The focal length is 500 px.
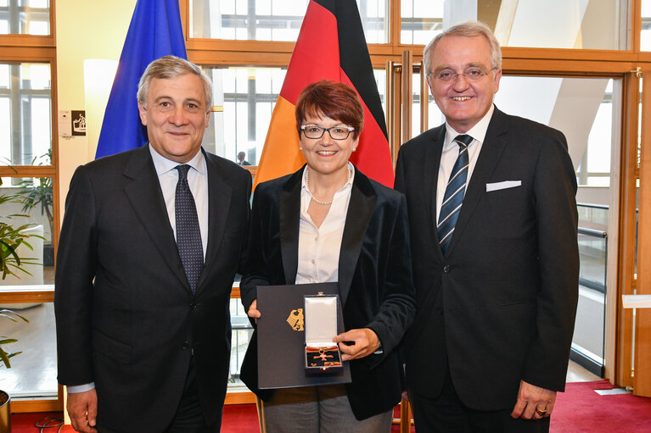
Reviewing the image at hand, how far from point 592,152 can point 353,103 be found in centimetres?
367

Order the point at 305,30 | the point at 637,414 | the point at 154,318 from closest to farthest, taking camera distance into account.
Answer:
the point at 154,318 < the point at 305,30 < the point at 637,414

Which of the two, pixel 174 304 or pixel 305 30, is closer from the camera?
pixel 174 304

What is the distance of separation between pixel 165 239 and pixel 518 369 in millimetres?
1338

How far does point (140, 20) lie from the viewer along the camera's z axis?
274 centimetres

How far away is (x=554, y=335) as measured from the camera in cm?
172

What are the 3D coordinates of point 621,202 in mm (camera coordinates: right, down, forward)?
(2487, -121, 4219)

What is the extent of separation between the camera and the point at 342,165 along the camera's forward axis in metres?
1.82

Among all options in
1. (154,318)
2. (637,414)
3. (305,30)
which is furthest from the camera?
(637,414)

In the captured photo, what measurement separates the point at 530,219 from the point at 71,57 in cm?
325

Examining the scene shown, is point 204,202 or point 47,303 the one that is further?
point 47,303

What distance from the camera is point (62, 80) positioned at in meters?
3.53

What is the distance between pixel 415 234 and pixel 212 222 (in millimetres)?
764

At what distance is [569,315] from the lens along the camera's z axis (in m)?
1.74

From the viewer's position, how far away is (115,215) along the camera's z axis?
67.9 inches

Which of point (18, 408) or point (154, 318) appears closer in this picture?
point (154, 318)

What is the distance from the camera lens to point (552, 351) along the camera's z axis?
1.72 metres

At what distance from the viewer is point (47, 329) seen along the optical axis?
403 cm

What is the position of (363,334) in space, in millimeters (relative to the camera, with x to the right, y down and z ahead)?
(124, 382, 1629)

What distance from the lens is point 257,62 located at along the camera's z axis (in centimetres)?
384

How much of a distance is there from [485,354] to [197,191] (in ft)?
4.02

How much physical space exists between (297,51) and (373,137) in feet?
2.16

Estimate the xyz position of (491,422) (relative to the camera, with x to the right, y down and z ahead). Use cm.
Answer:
(61, 76, 185)
